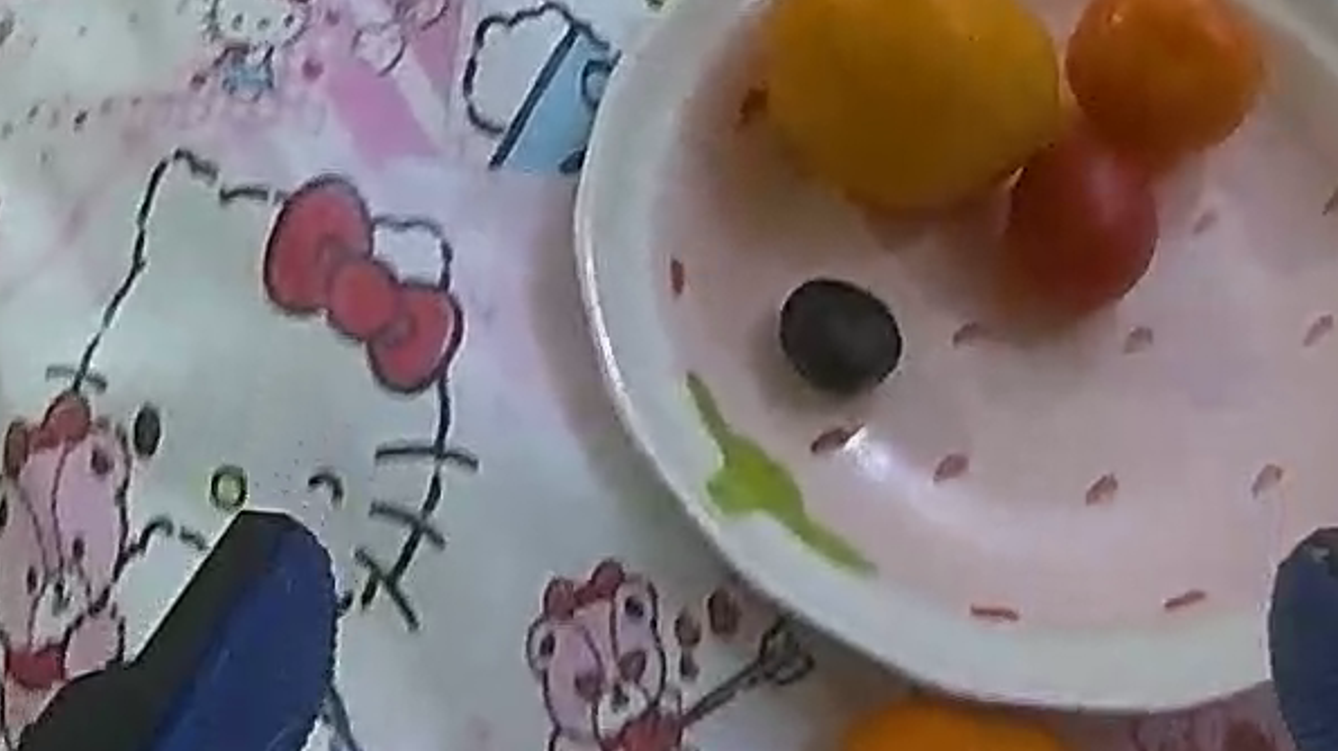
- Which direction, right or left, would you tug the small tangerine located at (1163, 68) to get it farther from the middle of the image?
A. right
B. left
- A. right
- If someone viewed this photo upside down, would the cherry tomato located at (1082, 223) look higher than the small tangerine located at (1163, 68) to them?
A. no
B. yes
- B. yes
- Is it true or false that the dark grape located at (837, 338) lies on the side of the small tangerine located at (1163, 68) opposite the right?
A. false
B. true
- B. true
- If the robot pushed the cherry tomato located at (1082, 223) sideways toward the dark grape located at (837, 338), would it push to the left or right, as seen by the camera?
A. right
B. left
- B. left
